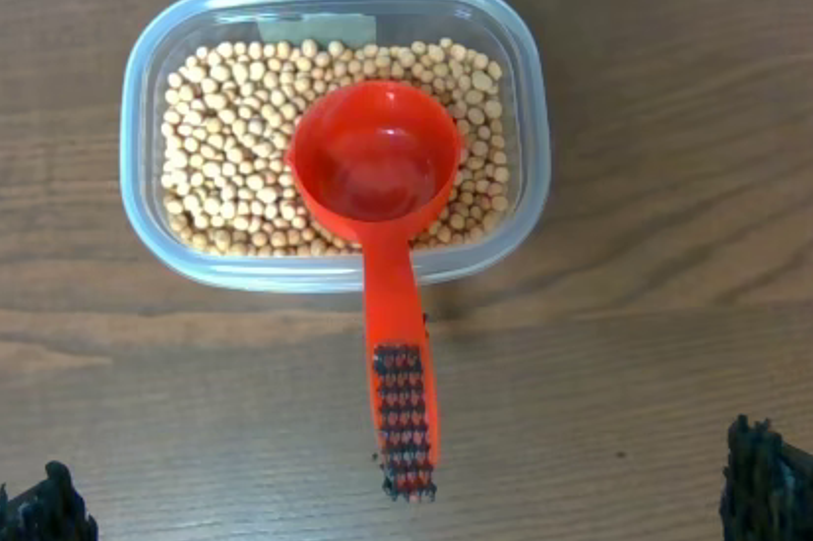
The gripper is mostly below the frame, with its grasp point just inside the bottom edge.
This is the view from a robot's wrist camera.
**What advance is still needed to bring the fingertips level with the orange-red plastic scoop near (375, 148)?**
Around 19.4 centimeters to go.

